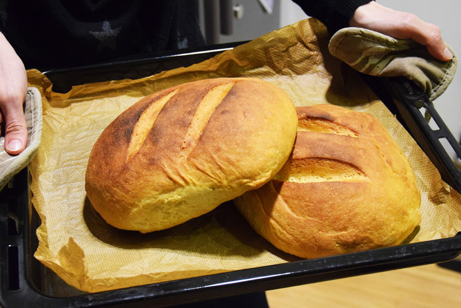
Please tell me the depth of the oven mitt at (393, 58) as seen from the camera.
It's roughly 72.0 cm from the lens.
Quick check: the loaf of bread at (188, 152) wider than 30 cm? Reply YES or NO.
NO
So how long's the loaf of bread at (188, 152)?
23.1 cm, roughly.
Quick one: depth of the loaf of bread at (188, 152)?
58.2 cm, roughly.
